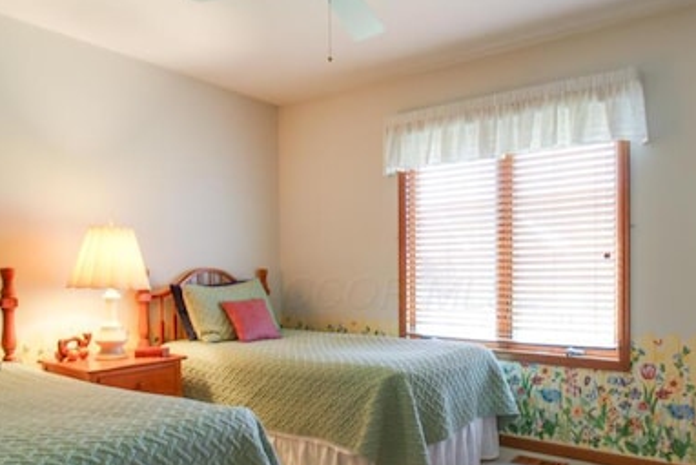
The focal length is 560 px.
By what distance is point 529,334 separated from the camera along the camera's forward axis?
344 cm

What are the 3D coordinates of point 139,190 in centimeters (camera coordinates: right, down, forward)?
(-135, -26, 388)

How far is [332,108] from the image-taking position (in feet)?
14.9

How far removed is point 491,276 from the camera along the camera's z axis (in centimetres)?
363

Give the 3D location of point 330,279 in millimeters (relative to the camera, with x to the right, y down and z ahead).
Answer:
(-123, 386, 4463)

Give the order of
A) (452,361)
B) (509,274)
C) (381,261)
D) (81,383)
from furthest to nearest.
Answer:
(381,261) > (509,274) > (452,361) > (81,383)

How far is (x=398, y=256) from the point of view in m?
4.09

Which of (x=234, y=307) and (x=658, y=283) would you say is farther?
(x=234, y=307)

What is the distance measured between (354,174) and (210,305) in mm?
1459

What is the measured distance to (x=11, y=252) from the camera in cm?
326

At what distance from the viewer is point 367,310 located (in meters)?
4.23

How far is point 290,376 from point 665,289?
6.84ft

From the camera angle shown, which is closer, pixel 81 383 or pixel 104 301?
pixel 81 383

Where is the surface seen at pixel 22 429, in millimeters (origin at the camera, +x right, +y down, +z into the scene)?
(-909, 560, 1622)

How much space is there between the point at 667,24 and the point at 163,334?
141 inches

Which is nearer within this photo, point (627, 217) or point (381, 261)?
point (627, 217)

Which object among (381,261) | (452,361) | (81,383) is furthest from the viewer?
(381,261)

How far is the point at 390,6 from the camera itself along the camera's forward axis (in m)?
3.11

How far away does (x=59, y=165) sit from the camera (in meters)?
3.49

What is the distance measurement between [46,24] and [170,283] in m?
1.66

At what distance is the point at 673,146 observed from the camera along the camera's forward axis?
295 centimetres

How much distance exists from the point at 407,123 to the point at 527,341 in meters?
1.71

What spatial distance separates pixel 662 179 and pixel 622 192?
211 mm
